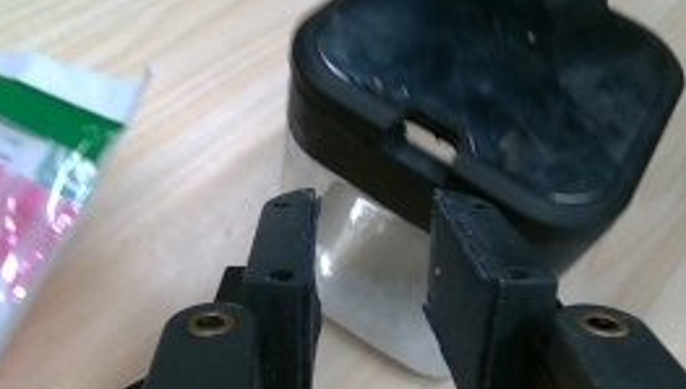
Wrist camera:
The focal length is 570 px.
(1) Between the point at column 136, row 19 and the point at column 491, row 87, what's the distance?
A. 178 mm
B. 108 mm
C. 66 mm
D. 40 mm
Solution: A
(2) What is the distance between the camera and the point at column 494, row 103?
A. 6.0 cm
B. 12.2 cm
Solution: B
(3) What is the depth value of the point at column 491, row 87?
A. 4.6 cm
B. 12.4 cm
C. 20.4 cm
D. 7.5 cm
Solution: B
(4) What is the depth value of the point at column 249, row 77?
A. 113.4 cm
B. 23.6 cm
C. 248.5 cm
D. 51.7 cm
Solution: B
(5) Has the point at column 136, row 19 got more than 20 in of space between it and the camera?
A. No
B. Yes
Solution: A
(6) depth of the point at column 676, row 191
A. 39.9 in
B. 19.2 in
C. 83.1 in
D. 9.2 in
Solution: D
